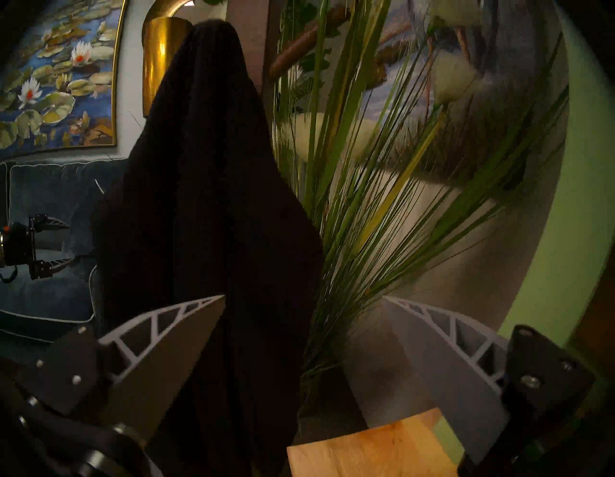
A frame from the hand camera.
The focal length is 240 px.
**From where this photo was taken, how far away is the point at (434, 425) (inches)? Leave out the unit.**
8.5

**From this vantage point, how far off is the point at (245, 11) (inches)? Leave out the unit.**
9.6

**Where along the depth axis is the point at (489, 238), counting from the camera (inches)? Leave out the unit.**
17.9

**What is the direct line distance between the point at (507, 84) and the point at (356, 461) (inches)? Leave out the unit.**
24.4

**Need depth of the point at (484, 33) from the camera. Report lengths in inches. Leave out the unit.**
13.9

